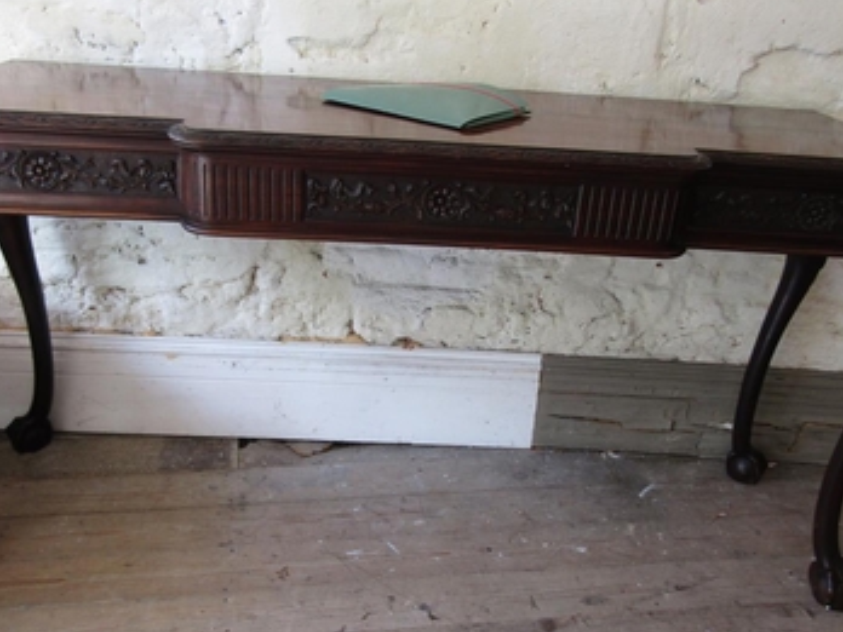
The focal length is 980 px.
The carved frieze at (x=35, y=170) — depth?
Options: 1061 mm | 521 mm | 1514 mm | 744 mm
1514 mm
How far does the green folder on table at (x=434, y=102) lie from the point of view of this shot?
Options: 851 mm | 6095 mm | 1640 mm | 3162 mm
1640 mm
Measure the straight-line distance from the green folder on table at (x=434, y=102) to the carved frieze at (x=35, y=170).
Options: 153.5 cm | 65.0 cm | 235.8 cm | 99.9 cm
65.0 cm
